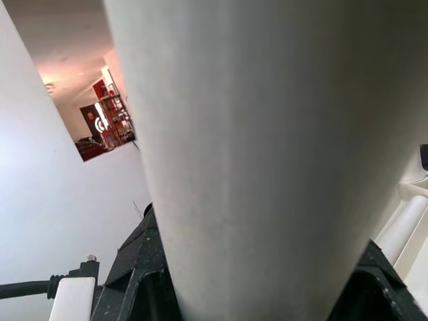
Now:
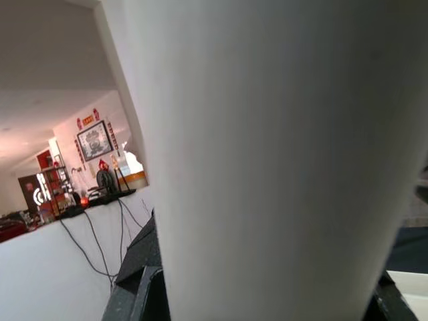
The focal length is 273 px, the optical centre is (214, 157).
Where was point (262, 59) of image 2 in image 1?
out of view
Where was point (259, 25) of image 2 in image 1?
out of view
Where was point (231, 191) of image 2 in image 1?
out of view
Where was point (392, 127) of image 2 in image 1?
out of view
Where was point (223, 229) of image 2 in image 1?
out of view
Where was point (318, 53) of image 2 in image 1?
out of view
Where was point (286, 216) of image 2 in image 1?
out of view
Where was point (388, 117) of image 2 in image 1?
out of view
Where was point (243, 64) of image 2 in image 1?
out of view
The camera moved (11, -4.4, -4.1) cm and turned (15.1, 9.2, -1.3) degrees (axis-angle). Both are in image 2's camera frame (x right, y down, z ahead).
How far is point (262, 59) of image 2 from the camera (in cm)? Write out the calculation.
Match in image 1: out of view, so can't triangulate
Depth ≈ 4.1 cm
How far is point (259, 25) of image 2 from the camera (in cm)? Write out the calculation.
Match in image 1: out of view, so can't triangulate
Depth ≈ 4.0 cm
